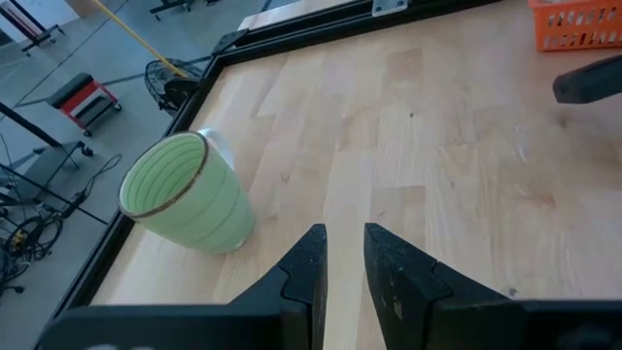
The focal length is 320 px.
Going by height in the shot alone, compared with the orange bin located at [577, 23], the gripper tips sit lower.
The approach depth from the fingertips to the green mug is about 4.5 inches.
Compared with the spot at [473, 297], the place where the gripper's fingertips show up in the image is higher.
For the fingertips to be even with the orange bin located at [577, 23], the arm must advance 8.8 inches.
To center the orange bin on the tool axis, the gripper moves 9.1 inches right and 3.6 inches up.
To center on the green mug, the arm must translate left.
